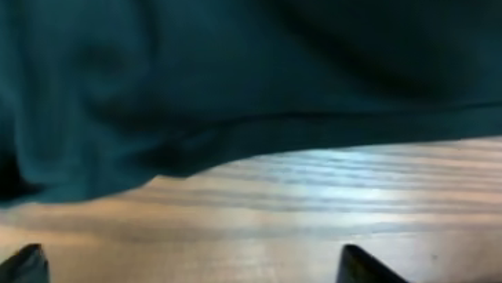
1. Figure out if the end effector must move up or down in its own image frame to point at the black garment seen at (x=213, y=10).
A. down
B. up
B. up
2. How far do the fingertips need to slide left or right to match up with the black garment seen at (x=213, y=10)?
0.3 inches to the right.
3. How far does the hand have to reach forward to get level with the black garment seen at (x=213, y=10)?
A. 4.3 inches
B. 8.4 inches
A. 4.3 inches
